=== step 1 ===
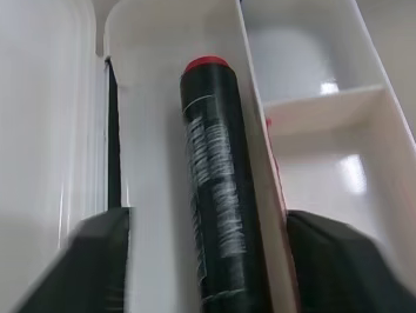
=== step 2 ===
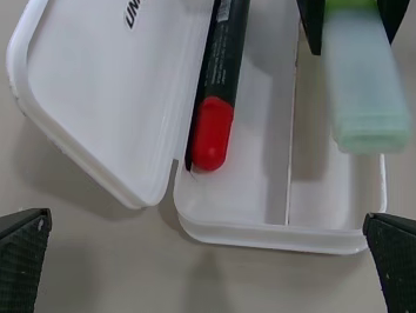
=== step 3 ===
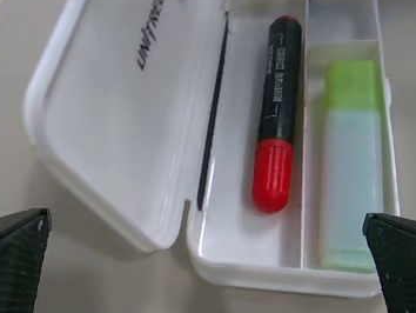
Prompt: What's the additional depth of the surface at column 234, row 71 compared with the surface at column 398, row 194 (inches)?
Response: 2.4 inches

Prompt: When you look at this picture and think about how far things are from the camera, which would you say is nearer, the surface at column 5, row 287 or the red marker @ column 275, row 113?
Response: The surface at column 5, row 287

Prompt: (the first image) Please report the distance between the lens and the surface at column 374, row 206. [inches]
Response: 5.1 inches

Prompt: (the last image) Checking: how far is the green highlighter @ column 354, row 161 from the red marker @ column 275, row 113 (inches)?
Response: 1.6 inches

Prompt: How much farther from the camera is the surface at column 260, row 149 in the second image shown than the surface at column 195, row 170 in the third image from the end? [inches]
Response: 3.5 inches

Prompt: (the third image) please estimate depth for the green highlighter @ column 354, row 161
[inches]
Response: 8.1 inches

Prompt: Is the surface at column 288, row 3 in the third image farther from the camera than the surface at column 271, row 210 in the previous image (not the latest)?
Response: Yes

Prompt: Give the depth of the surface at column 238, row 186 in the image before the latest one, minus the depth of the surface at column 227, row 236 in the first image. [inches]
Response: 3.6 inches

